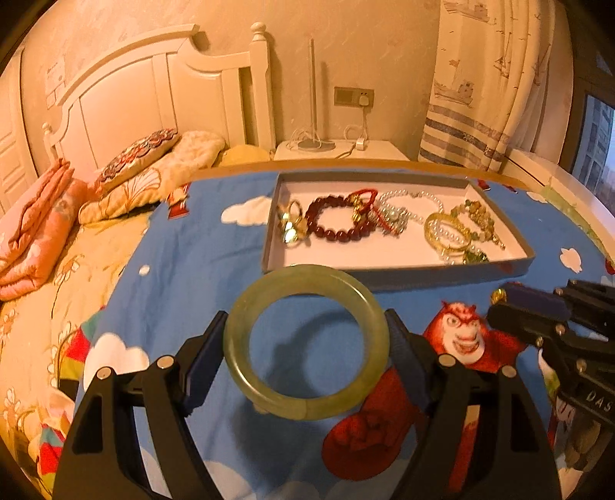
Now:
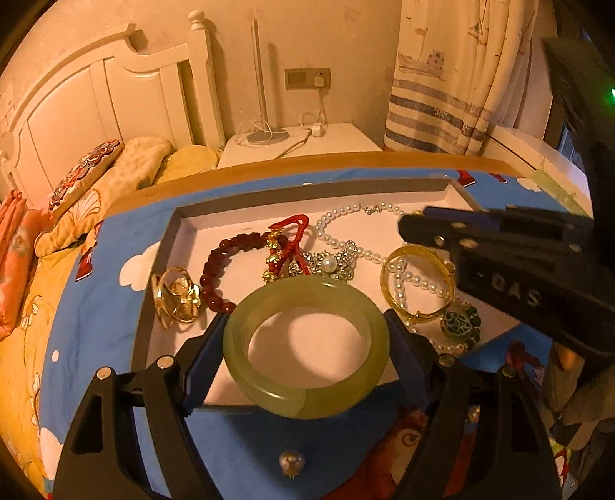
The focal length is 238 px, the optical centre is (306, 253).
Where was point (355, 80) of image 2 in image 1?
[395, 103]
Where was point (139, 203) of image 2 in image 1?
[226, 173]
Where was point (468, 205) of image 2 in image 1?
[483, 200]
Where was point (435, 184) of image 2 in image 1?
[460, 183]
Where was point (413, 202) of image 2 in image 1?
[443, 193]
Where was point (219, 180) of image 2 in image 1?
[298, 166]
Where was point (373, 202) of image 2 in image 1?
[416, 190]
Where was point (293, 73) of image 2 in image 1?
[341, 91]
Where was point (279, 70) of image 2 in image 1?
[329, 87]
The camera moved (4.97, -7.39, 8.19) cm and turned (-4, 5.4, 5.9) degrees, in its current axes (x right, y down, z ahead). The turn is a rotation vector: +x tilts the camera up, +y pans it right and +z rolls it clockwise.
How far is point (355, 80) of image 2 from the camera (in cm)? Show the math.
Match in image 1: (395, 103)
Lens distortion: too large to triangulate
Estimated depth ≈ 75.7 cm
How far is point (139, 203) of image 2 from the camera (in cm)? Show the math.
Match in image 1: (226, 173)
Lens distortion: too large to triangulate
Estimated depth ≈ 26.6 cm
